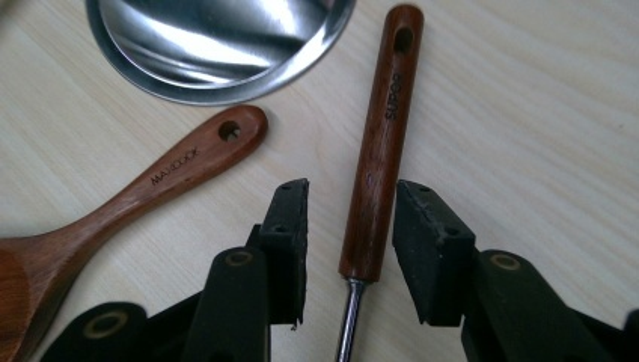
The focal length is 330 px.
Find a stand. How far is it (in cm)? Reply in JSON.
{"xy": [219, 46], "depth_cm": 16.4}
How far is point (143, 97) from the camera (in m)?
0.168
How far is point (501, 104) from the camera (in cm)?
15.5
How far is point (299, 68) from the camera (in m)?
0.163
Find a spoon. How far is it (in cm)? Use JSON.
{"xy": [162, 177], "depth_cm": 14.7}
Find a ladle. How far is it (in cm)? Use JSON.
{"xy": [377, 144], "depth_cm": 14.3}
